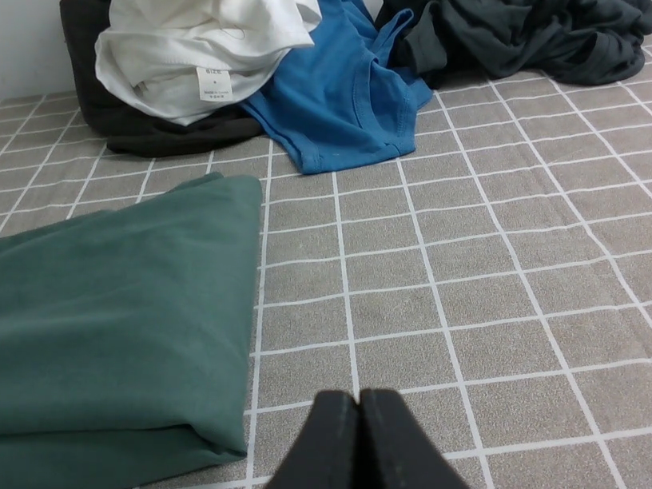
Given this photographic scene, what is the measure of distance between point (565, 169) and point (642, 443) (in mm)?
242

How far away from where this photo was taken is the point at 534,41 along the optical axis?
24.61 inches

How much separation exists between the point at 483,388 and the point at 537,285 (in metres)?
0.085

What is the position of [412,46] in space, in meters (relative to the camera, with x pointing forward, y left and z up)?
(0.597, -0.071, 0.162)

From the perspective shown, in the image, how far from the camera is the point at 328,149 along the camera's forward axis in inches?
21.91

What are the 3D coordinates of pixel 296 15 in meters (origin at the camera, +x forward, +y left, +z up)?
(0.582, 0.023, 0.183)

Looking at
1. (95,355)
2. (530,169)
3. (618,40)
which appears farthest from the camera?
(618,40)

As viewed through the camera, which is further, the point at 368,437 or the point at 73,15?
the point at 73,15

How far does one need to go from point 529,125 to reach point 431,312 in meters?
0.236

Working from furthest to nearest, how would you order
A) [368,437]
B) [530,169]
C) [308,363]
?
[530,169], [308,363], [368,437]

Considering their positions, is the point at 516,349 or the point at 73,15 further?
the point at 73,15

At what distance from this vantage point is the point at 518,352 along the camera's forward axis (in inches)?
13.66

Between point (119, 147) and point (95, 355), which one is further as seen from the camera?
point (119, 147)

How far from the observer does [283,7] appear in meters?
0.573

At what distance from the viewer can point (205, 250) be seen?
0.383 m

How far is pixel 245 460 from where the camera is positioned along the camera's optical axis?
314 millimetres

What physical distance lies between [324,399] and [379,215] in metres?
0.367

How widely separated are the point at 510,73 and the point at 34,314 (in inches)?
17.72

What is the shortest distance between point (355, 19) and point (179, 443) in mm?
453

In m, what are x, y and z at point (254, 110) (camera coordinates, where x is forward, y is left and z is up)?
(0.596, 0.059, 0.110)

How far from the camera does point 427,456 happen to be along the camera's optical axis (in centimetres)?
9.1

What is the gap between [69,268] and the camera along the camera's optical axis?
1.299 feet

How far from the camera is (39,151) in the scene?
634 mm
